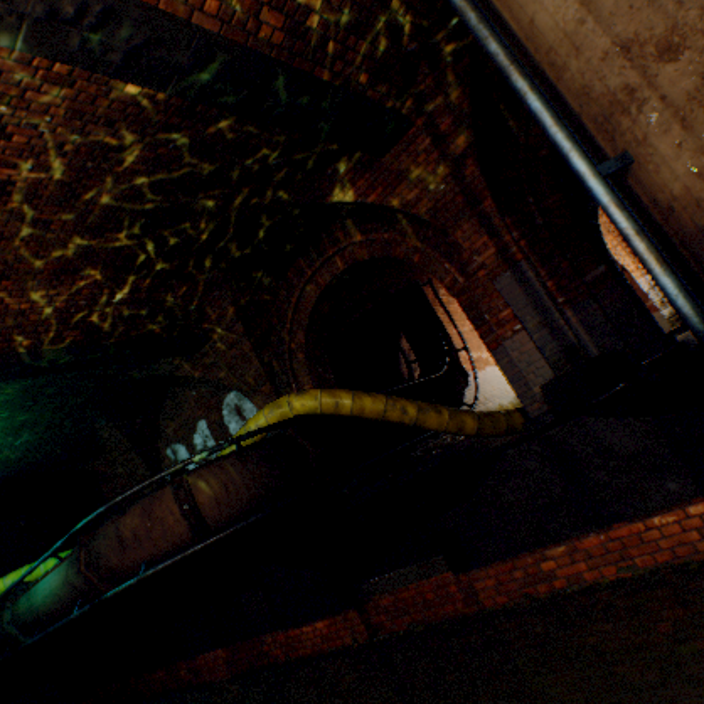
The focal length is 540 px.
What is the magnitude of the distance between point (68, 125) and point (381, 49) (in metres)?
3.34

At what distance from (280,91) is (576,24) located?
293 centimetres

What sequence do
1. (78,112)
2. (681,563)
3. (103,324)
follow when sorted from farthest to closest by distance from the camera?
(103,324)
(681,563)
(78,112)

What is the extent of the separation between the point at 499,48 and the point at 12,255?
17.6ft

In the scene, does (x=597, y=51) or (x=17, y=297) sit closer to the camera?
(x=597, y=51)

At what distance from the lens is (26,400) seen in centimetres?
905

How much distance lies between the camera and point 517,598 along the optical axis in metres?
5.85

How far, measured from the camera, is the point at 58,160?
16.6 feet

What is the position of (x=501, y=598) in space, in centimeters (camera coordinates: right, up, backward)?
(158, -272, -595)

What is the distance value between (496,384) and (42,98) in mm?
15544

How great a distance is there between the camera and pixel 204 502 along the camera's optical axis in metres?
6.86

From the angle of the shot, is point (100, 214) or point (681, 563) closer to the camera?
point (681, 563)

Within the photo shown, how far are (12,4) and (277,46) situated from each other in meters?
2.34

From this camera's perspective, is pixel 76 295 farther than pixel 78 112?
Yes

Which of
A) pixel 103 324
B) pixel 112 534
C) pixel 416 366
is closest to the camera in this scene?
pixel 112 534

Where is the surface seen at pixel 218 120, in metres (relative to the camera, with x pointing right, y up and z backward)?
(-1.39, 2.31, -5.51)

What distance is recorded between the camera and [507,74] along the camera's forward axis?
3413 mm

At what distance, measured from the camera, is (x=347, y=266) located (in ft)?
30.8

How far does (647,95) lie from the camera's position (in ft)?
10.3

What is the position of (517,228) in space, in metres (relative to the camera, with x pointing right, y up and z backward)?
(2.11, 1.58, -7.63)

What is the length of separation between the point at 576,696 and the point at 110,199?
7.30 m

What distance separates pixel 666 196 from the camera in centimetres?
321

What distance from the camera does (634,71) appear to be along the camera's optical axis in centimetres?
316
